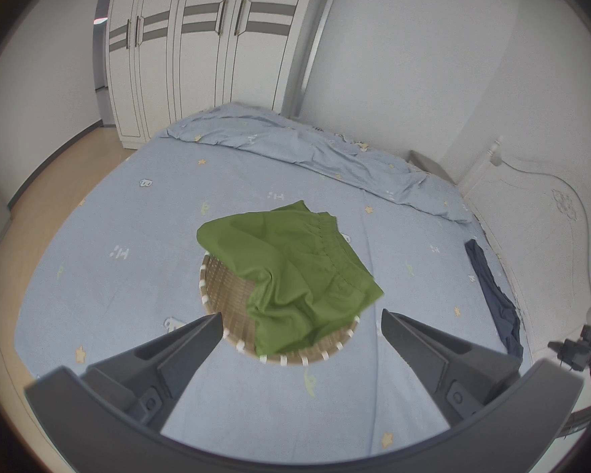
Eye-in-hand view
I'd like to know which is nearer the camera: point x=289, y=356 or point x=331, y=166. -> Point x=289, y=356
What is the distance between the camera and point x=175, y=125? A rough figure will do. -> 0.65 m
Let me know the depth of point x=240, y=87. A rough figure will do. -> 0.83 m
